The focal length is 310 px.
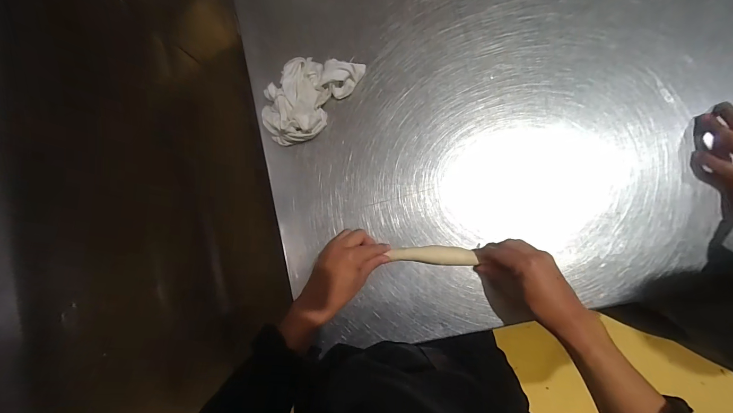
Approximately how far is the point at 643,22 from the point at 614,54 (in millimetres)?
66

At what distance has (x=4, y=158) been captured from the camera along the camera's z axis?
511 millimetres

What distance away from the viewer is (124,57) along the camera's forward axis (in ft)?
2.580

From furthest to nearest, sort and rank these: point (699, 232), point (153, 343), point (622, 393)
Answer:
point (153, 343) → point (699, 232) → point (622, 393)

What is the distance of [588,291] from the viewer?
0.447 meters

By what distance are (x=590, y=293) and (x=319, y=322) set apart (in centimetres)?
38.1

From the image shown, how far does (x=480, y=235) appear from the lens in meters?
0.473

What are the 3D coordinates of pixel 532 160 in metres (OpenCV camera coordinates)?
(0.253, -0.070, 0.478)

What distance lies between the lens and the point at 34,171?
568mm

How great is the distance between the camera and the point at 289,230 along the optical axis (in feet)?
1.649

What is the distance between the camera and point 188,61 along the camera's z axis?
920 mm

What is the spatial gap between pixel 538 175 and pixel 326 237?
13.36 inches

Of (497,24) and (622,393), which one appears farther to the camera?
(497,24)

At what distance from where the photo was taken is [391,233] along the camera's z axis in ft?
1.582

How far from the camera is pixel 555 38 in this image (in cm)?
48.0

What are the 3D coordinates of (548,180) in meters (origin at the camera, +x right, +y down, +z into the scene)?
(0.276, -0.039, 0.477)

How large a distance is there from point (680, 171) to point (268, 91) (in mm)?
616

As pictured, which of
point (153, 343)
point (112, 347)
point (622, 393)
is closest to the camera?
point (622, 393)

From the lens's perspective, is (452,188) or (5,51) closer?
(452,188)

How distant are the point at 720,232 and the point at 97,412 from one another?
0.908 meters

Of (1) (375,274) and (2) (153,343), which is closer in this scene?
(1) (375,274)

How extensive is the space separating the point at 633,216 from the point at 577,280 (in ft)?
0.386

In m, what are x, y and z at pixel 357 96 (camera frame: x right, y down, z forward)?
(-0.014, -0.177, 0.506)
